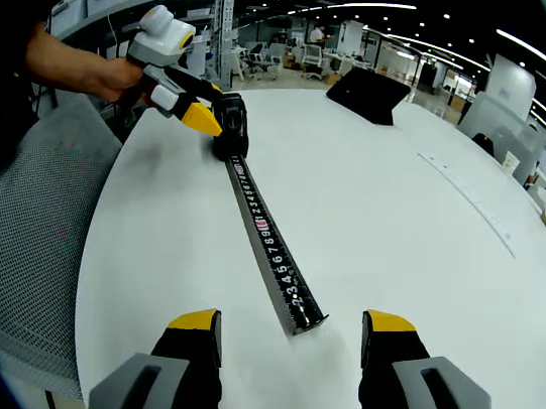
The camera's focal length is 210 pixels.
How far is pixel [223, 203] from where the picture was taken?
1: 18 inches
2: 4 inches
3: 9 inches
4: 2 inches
3
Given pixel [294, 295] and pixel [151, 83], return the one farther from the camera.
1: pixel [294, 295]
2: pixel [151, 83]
2
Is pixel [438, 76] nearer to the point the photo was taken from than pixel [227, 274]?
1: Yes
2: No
2
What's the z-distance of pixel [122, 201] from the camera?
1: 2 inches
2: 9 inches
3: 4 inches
2
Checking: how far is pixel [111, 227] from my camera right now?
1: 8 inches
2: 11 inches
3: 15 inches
1
